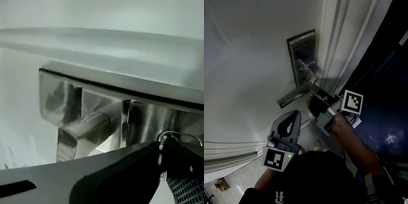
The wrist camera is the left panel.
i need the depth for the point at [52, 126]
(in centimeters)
24 centimeters

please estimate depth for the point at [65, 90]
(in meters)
0.19 meters

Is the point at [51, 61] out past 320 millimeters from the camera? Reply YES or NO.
NO

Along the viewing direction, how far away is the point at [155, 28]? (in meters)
0.08 meters

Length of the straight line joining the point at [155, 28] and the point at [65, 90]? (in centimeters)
14 centimeters

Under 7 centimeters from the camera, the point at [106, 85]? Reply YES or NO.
NO

